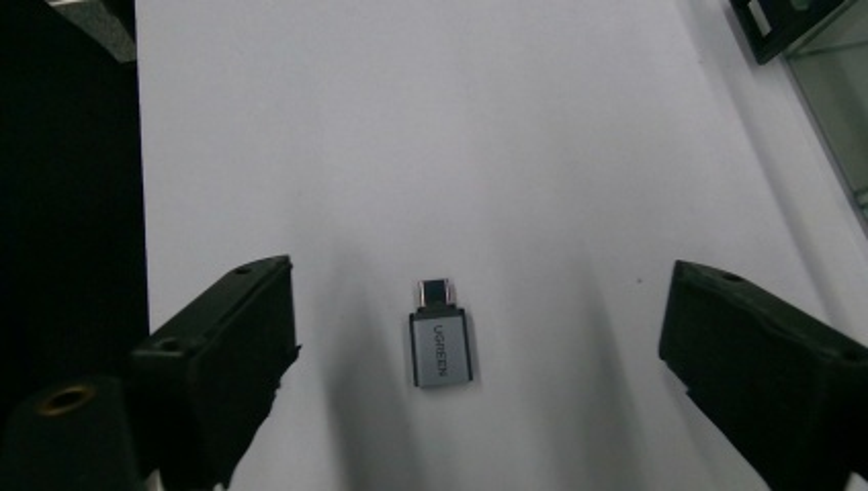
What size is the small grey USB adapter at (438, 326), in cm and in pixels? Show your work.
Actual size: about 2.7 cm
Edges: (434, 280), (443, 384)
Size in pixels = sqrt((443 - 434)^2 + (384 - 280)^2) = 104 px
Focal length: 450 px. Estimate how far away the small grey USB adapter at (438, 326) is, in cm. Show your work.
Depth = focal length * actual size / size in pixels = 450 * 2.7 / 104 = 11.7 cm
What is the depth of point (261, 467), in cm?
11.1
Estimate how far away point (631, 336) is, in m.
0.116
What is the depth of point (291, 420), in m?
0.113
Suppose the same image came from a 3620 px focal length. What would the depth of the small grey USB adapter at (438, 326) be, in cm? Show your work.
Depth = focal length * actual size / size in pixels = 3620 * 2.7 / 104 = 94.0 cm
